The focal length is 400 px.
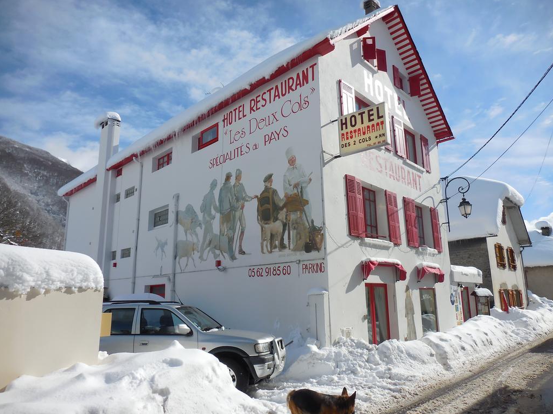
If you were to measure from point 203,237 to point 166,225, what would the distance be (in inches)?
102

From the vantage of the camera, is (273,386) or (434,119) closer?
(273,386)

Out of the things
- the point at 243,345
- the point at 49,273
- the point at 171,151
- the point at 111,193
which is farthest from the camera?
the point at 111,193

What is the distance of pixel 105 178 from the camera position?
787 inches

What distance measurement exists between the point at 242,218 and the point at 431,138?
1009 cm

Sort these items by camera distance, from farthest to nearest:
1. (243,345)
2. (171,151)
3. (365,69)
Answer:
(171,151), (365,69), (243,345)

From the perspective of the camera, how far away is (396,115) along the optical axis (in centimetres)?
1532

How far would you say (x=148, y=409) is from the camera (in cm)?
418

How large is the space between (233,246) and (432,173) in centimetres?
937

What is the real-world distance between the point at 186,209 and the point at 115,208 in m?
6.37

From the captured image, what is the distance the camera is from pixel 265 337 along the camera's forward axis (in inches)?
303

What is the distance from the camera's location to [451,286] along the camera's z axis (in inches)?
650

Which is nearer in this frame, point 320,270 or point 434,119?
point 320,270

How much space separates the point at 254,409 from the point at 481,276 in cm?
1736

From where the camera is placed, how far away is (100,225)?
63.2 ft

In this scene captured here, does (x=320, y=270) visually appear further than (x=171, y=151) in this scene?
No

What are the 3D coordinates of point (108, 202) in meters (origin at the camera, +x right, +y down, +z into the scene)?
(-8.09, -0.22, 19.43)

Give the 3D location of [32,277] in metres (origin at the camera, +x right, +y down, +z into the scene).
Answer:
(-2.69, 0.77, 4.44)

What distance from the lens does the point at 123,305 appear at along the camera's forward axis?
8.14m

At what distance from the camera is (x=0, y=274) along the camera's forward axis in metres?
4.15

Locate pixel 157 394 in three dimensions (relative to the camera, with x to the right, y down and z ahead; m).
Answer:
(-1.30, 2.06, 4.42)

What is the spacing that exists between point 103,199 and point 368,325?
14171 millimetres

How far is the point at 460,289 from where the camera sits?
681 inches
